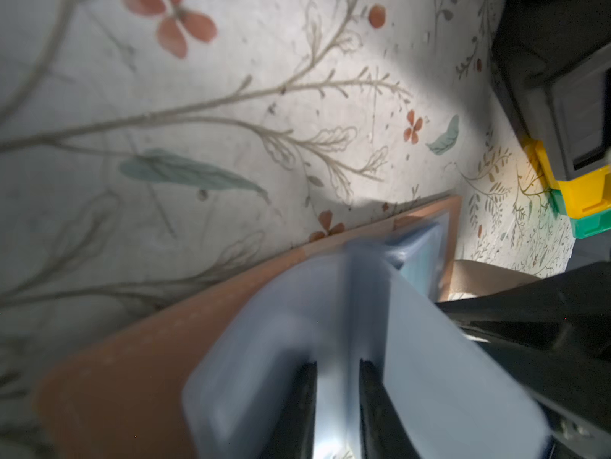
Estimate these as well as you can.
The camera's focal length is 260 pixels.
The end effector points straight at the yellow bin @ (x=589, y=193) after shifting 8.4 inches right and 0.6 inches up.
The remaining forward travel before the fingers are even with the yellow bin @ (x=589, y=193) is 5.6 inches.
